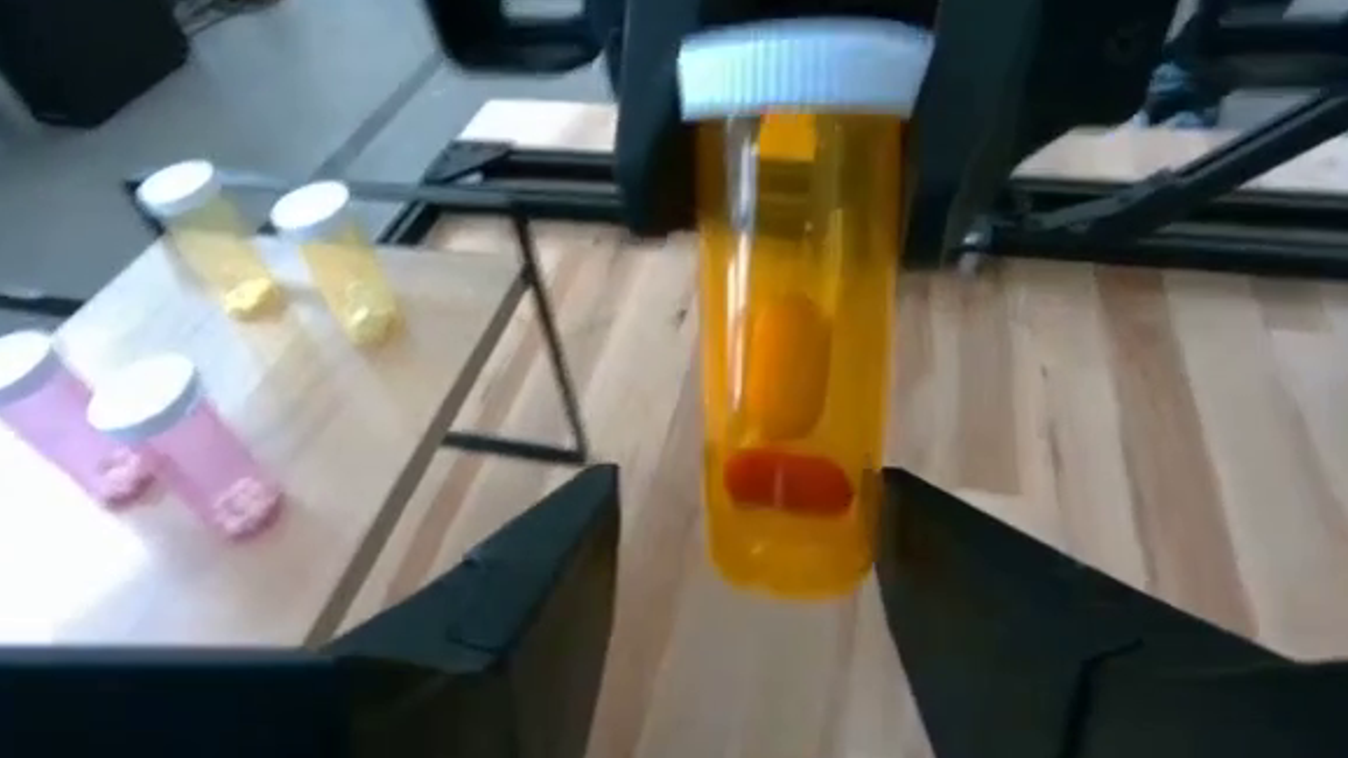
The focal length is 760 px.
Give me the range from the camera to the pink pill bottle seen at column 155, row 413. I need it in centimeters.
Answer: 20.4 cm
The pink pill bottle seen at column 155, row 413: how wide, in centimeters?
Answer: 2.7 cm
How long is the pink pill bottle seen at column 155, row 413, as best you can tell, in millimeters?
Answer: 65 mm
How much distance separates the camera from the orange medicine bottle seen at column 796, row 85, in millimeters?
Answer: 86 mm
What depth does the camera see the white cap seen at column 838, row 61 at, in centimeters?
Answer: 8.6 cm
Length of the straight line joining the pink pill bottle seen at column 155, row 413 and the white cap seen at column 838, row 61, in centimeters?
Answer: 20.7 cm
